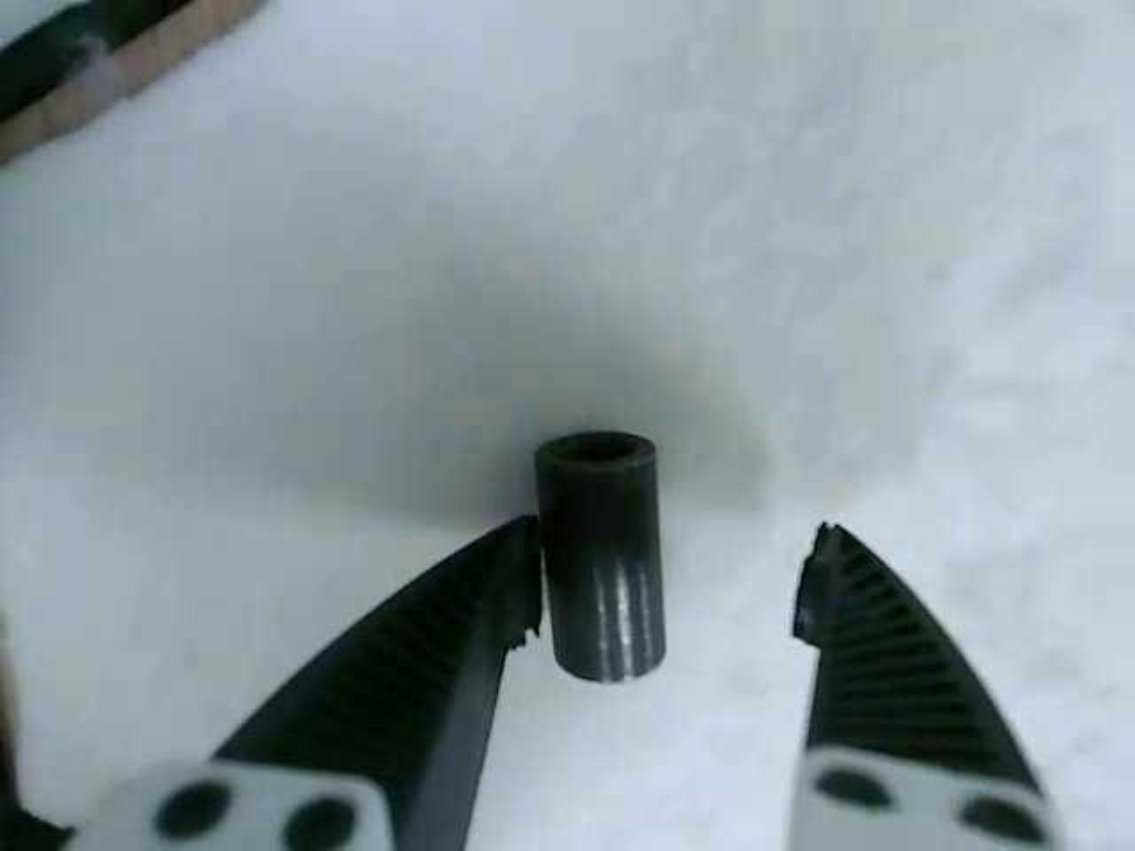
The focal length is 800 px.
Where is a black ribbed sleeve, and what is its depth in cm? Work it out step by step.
Position in the image: (602, 555)
Opposite edges: (594, 431), (607, 682)
Span in the image = sqrt((607 - 594)^2 + (682 - 431)^2) = 251 px
True span: about 4.0 cm
Depth = focal length * true span / span in the image = 800 * 4.0 / 251 = 12.7 cm
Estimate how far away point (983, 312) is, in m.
0.132
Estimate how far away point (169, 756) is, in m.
0.140
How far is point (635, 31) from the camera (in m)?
0.115
